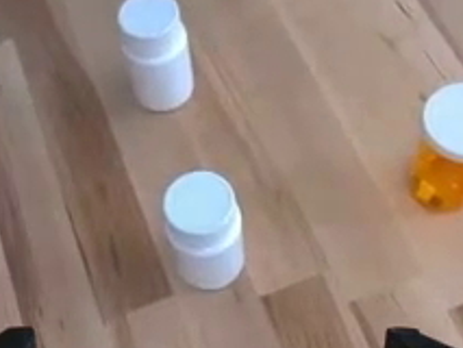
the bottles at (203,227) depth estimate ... 34 cm
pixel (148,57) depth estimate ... 42 cm
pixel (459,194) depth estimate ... 40 cm
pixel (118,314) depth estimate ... 39 cm
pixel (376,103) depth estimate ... 46 cm
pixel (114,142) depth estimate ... 45 cm
